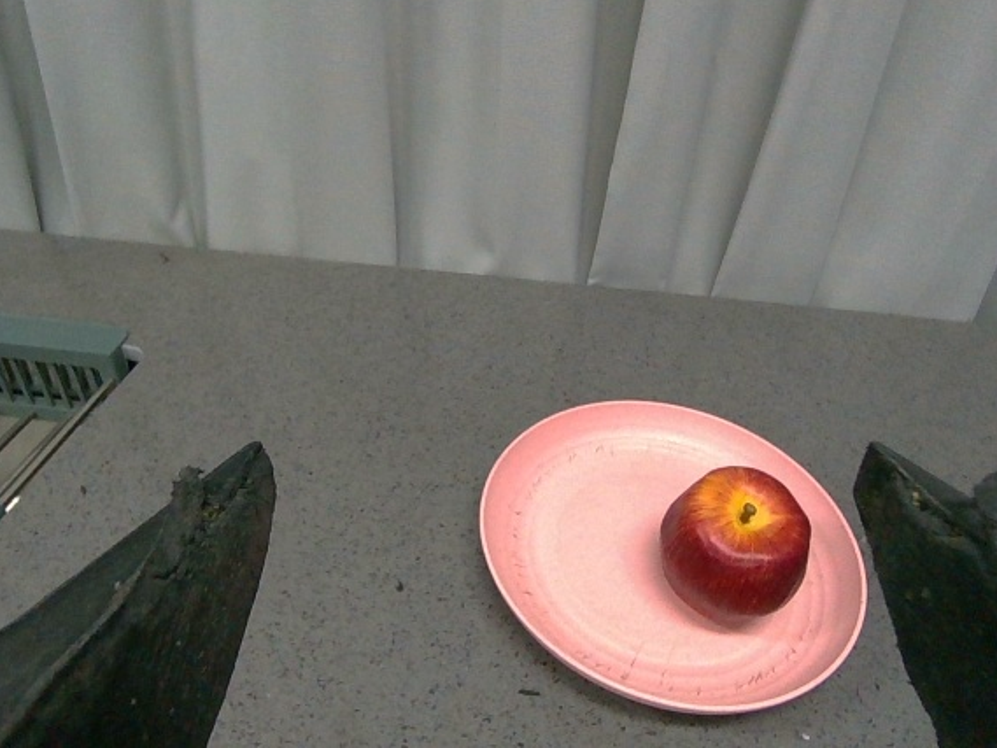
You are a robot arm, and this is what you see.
the apple at x=735, y=543 in-plane end effector correction: 11.5 cm right and 20.6 cm down
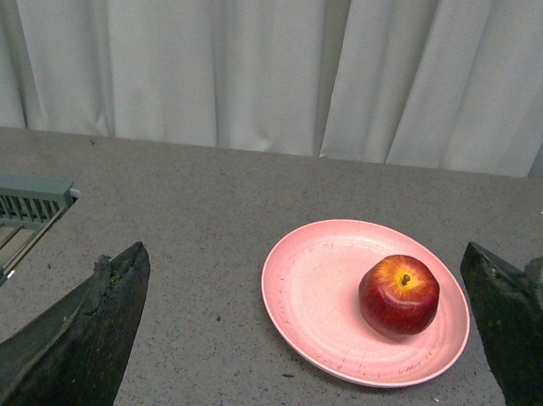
the plate at x=314, y=284 in-plane end effector correction: 4.8 cm right and 26.3 cm down
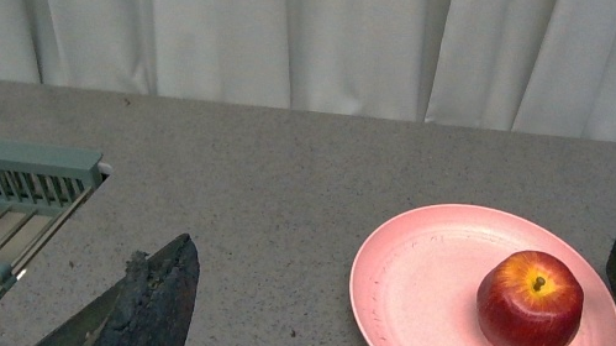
the apple at x=531, y=303 in-plane end effector correction: 12.2 cm right and 20.5 cm down
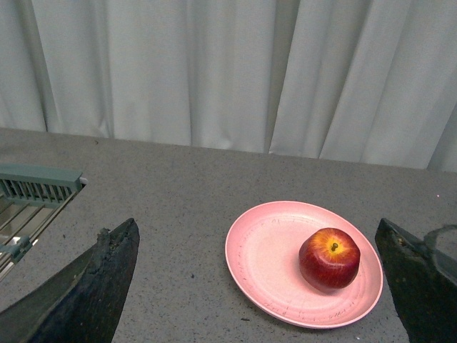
the plate at x=263, y=258 in-plane end effector correction: 4.6 cm right and 26.4 cm down
